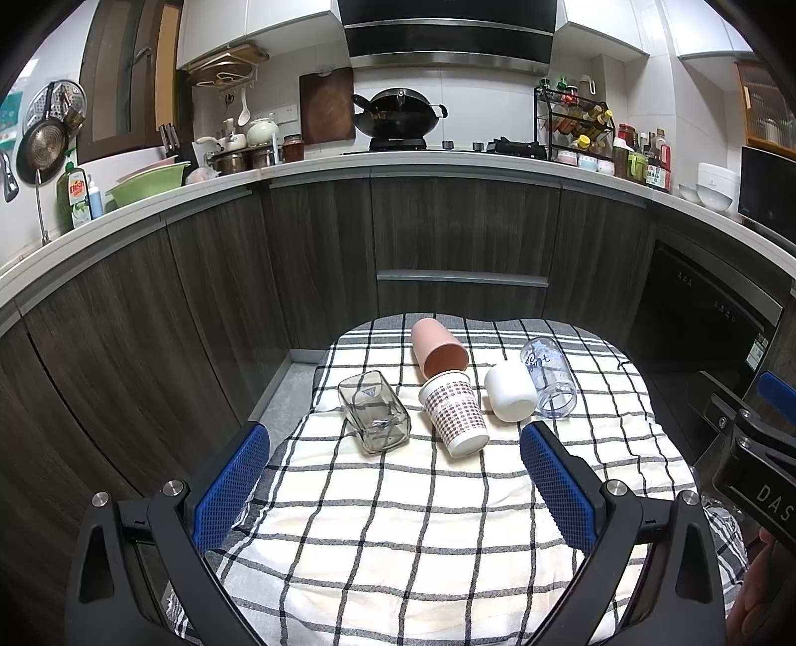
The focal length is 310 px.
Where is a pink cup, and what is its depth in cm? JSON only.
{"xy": [438, 351], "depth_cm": 43.6}
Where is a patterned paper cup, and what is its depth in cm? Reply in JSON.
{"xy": [448, 400], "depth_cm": 35.6}
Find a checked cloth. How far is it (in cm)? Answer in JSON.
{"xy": [410, 543], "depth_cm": 25.8}
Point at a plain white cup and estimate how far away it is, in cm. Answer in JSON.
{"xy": [510, 384], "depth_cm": 37.5}
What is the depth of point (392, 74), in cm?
101.6
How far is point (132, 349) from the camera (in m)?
0.44
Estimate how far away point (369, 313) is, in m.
1.09
